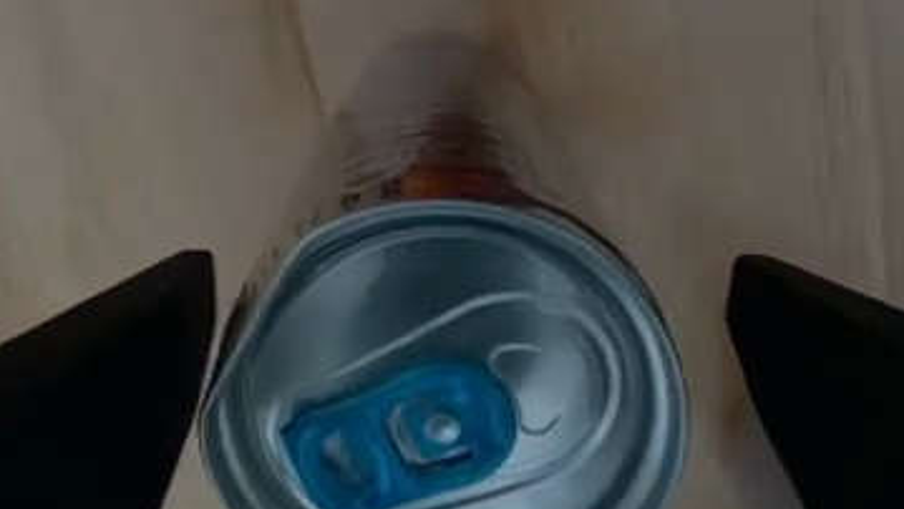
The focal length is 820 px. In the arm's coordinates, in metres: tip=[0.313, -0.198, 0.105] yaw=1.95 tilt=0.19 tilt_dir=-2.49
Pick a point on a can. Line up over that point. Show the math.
Can: pixel (441, 427)
Spot straight below the gripper: (481, 296)
Error right in the picture ≈ -0.004 m
Error up in the picture ≈ -0.006 m
Picture right, in the arm's axes = (cos(yaw), sin(yaw)) = (cos(1.95), sin(1.95)) = (-0.370, 0.929)
Picture up, in the arm's axes = (-sin(yaw), cos(yaw)) = (-0.929, -0.370)
Move = error right × picture right + error up × picture up = -0.004 × (-0.370, 0.929) + (-0.006) × (-0.929, -0.370) = (0.007, -0.001) m
Target = tip + move = (0.313, -0.198) + (0.007, -0.001) = (0.320, -0.199) m
Distance to move = √(0.007² + (-0.001)²) = 0.007 m
Lined up already (within 0.02 m)? 0.007 < 0.02, so yes
